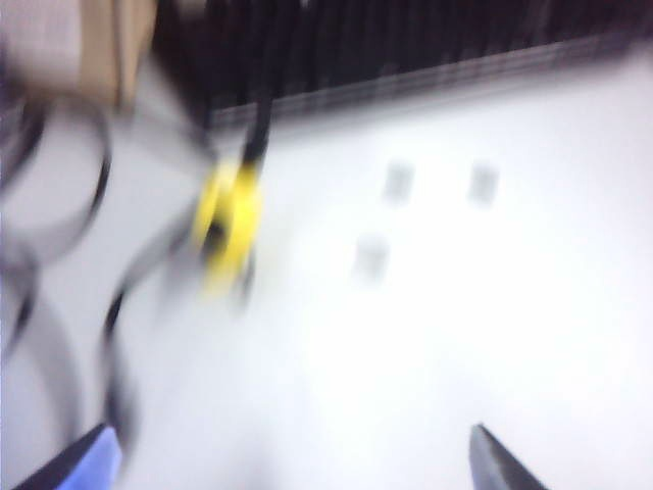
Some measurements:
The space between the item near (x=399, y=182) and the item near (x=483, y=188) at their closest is 36 mm.
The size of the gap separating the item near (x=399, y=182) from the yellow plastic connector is 93 mm.
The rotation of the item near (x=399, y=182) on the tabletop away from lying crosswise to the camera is 76°.
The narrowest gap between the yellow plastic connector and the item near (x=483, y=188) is 144 mm.
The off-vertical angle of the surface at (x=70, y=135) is 90°.
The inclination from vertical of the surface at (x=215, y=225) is 14°.
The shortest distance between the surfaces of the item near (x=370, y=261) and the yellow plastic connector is 52 mm.
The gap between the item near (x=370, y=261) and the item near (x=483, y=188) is 75 mm.
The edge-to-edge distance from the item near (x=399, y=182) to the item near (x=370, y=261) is 35 mm.
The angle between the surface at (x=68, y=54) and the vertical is 24°.
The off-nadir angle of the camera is 42°.
